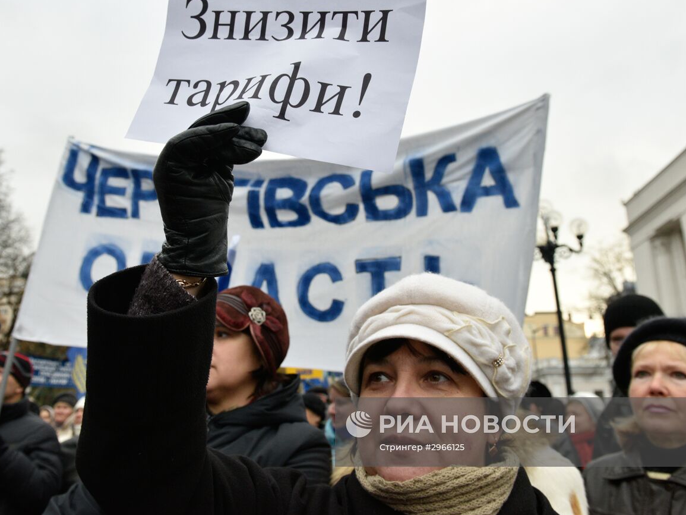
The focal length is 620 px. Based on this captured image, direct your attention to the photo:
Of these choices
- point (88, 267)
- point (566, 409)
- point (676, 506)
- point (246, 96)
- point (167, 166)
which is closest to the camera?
point (167, 166)

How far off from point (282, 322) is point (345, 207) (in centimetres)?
161

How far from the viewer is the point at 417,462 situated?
138 centimetres

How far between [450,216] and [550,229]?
337 inches

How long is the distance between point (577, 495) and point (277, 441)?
94 cm

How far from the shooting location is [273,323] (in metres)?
2.26

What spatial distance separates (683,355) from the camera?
2.27 m

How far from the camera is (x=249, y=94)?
1.42m

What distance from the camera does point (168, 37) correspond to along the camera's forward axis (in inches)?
62.2

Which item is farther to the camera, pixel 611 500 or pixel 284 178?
pixel 284 178

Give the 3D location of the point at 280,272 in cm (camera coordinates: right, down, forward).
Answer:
(-39, 9, 380)

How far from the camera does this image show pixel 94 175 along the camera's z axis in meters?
4.17

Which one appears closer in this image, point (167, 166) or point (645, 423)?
point (167, 166)

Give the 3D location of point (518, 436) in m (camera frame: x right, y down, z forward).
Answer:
(0.46, 0.47, 1.66)

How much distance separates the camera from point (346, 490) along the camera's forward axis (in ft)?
4.90

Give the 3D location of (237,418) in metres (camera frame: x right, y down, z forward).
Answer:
(-0.36, 0.54, 2.10)

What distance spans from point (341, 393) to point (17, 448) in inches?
91.4

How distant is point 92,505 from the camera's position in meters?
1.96

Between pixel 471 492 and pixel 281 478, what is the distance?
46cm

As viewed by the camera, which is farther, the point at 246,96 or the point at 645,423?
the point at 645,423

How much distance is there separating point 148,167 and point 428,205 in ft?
6.30

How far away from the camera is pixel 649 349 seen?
2341 mm

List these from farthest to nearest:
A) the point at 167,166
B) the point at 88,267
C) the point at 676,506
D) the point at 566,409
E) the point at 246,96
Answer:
1. the point at 88,267
2. the point at 566,409
3. the point at 676,506
4. the point at 246,96
5. the point at 167,166
